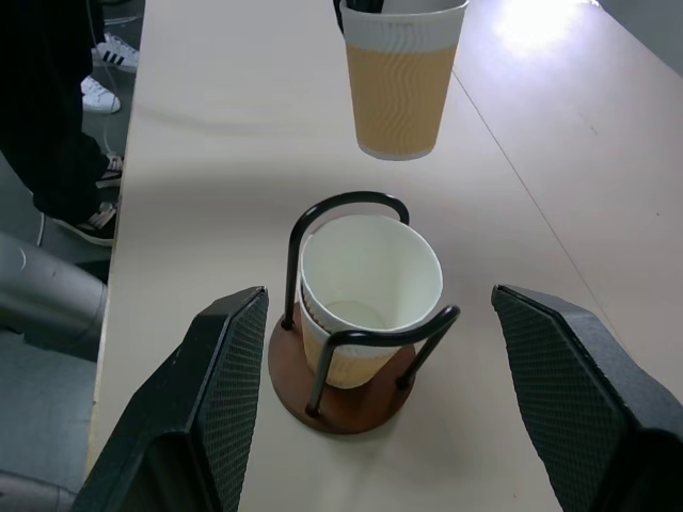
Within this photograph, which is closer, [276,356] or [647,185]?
[276,356]

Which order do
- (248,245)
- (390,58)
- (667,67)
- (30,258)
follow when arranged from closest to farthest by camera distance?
1. (390,58)
2. (248,245)
3. (30,258)
4. (667,67)

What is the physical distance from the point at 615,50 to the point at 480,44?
239 millimetres

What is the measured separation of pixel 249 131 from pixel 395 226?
10.24 inches

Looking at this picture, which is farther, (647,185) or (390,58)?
(647,185)

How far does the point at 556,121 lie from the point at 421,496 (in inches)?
18.70

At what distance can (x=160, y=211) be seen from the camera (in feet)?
1.18

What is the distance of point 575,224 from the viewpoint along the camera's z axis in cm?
42.6

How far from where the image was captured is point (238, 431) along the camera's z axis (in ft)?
0.25

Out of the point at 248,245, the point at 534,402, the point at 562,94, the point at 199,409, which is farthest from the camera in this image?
the point at 562,94

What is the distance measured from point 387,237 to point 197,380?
0.604ft

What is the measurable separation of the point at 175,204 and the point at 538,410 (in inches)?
13.62

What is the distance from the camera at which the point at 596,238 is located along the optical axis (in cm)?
41.7

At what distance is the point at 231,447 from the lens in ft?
0.23

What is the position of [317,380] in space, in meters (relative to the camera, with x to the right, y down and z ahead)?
(-0.010, 0.066, 0.224)

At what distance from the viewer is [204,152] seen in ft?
1.34

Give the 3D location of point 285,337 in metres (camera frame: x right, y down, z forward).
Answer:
(-0.036, 0.058, 0.300)

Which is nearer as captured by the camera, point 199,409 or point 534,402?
point 199,409

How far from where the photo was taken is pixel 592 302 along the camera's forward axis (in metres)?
0.37

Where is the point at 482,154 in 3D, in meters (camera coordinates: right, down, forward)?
(0.164, -0.114, 0.471)

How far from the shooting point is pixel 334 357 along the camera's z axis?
227 mm

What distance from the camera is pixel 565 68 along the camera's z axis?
1.997 ft

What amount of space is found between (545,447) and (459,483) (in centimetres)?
22.4
